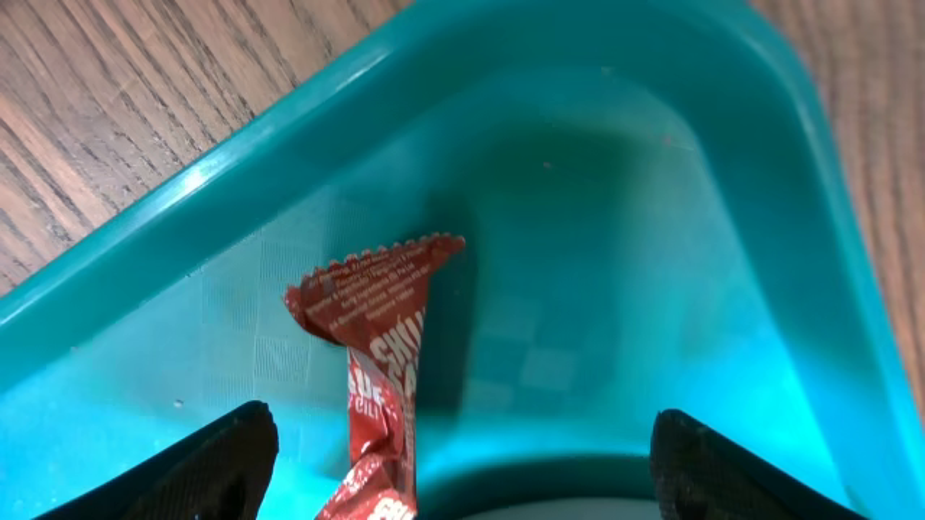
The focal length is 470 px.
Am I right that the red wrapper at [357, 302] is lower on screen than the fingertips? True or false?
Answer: False.
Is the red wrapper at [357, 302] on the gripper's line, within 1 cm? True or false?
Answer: False.
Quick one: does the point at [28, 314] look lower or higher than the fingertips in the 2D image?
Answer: Higher.
